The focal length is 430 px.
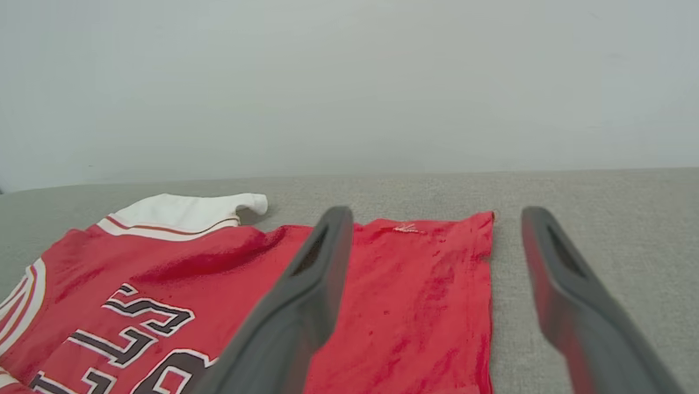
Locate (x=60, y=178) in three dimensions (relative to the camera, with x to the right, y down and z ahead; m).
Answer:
(-0.576, -0.037, 0.965)

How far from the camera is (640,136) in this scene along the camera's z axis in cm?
54.7

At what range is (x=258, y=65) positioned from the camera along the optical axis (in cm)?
67.5

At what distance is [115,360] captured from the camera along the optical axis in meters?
0.309

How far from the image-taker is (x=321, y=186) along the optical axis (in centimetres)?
49.2

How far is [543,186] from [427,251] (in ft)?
0.523

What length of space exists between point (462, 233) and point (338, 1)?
40.0 cm

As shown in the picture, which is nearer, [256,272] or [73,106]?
[256,272]

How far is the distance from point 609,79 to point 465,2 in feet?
0.725

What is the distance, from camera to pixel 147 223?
0.452 m

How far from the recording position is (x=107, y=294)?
361 mm

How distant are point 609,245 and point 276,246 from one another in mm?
274

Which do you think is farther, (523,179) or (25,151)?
(25,151)

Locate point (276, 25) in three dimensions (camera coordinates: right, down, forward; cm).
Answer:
(-10.2, -24.4, 63.3)

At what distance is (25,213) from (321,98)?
0.398 meters

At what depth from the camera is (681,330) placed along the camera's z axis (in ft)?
0.756

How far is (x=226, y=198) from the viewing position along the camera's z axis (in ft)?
1.544

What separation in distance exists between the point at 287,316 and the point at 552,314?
4.9 centimetres

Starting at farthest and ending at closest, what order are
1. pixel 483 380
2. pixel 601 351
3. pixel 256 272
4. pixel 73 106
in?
1. pixel 73 106
2. pixel 256 272
3. pixel 483 380
4. pixel 601 351

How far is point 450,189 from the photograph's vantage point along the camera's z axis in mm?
433

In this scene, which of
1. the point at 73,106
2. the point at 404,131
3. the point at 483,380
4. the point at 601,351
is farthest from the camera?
the point at 73,106

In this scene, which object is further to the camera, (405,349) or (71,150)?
(71,150)

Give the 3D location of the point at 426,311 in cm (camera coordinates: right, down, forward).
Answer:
(5.1, 7.7, 28.5)
